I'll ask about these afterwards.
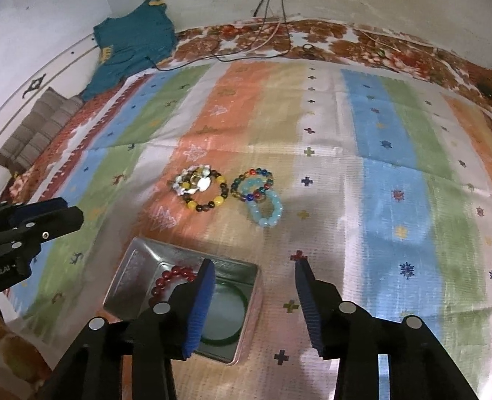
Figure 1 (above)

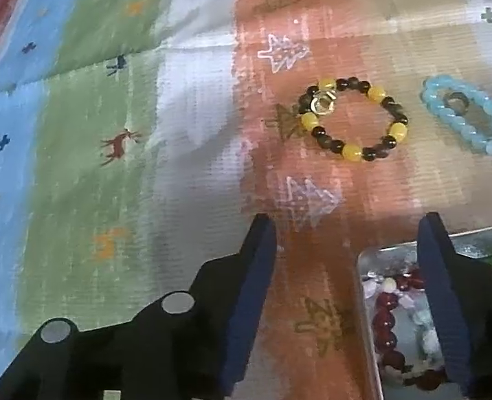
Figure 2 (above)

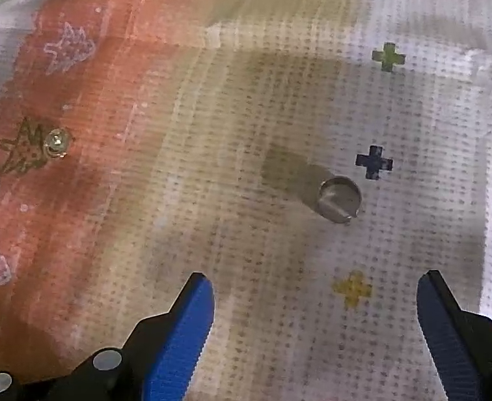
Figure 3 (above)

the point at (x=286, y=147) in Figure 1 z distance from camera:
35.5 centimetres
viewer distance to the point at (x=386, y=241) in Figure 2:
26.0 centimetres
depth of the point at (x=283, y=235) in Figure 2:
26.9 centimetres
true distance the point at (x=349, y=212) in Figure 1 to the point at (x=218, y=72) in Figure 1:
51.8 centimetres
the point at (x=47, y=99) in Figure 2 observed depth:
35.5 centimetres
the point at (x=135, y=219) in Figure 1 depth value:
30.7 centimetres
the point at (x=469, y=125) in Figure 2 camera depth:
27.8 centimetres
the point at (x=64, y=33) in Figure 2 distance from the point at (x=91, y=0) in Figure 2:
4.9 centimetres
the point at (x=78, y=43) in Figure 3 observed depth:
22.2 centimetres
